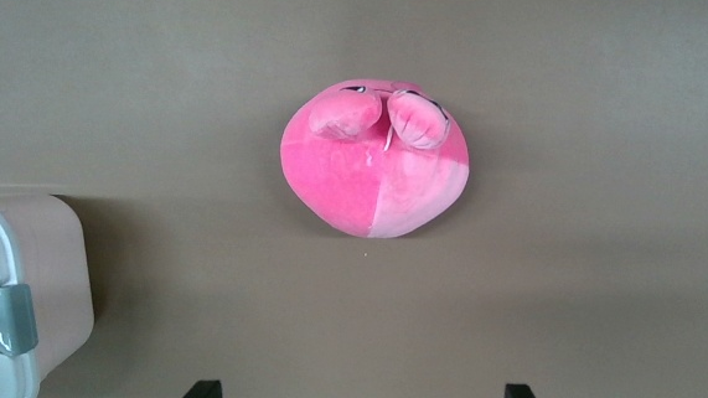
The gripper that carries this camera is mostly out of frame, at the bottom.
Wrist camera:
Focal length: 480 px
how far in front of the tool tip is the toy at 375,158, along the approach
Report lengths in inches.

10.2 in

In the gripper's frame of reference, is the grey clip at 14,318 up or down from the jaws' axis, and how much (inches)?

down 2.2 in

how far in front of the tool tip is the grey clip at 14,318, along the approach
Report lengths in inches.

10.2 in

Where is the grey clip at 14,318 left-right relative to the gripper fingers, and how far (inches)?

left 13.0 in

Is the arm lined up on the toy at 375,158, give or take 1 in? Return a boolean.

false

